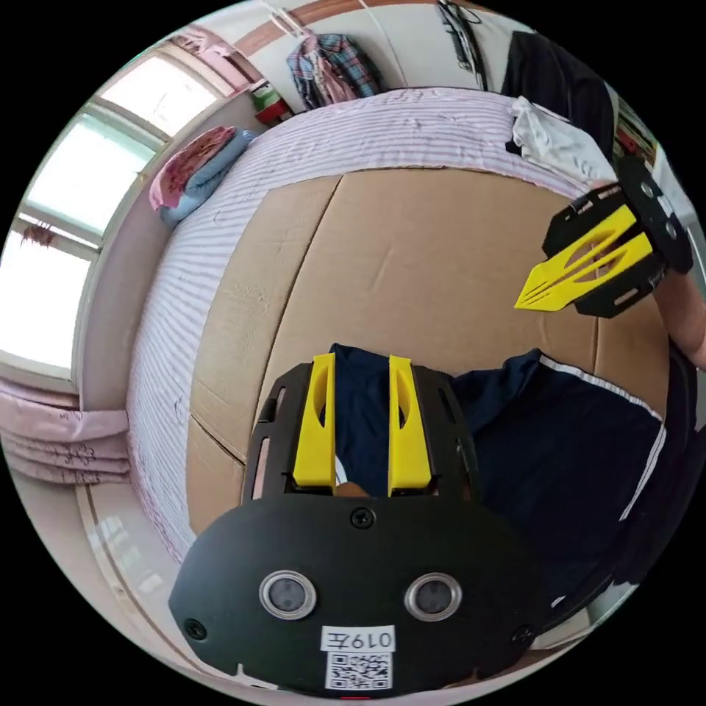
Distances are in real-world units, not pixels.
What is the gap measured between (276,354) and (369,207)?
0.364 m

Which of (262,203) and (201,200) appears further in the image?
(201,200)

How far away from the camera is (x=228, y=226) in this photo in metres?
0.613

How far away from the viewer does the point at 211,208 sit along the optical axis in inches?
29.86

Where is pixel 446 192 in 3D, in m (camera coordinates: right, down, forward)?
(0.176, -0.325, 0.306)

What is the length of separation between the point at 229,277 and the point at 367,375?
1.669 feet

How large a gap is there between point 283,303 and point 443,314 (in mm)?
314

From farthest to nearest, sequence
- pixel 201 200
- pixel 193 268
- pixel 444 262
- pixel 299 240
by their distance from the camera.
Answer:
pixel 201 200, pixel 193 268, pixel 299 240, pixel 444 262

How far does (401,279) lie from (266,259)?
1.142 feet

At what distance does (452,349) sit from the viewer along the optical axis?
0.283 metres

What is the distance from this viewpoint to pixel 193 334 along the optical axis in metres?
0.577

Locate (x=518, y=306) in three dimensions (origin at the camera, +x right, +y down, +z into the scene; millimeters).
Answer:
(244, -77, 248)

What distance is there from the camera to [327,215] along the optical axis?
1.343ft

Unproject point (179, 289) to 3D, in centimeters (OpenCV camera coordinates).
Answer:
(-81.0, -31.3, 71.2)

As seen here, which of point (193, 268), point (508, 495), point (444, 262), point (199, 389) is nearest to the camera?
point (508, 495)

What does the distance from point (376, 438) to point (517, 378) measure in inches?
8.63

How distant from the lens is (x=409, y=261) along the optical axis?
0.323 meters

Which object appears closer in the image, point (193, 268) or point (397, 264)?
point (397, 264)

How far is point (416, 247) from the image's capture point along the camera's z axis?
0.320 metres

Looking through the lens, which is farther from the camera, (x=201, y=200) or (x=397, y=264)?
(x=201, y=200)

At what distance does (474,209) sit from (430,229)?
0.099m

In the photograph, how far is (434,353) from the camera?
0.293 m

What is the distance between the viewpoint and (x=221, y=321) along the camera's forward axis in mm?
493
